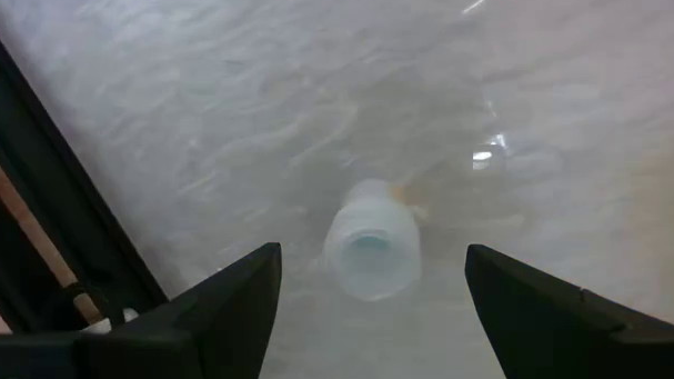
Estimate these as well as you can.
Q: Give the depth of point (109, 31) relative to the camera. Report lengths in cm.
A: It's 20 cm away.
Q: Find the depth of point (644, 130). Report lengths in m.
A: About 0.17 m from the camera.
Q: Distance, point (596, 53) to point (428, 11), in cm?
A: It comes to 8 cm.
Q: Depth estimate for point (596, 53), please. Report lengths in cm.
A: 17 cm or so.
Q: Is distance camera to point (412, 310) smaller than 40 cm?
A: yes
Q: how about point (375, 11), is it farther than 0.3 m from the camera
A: no
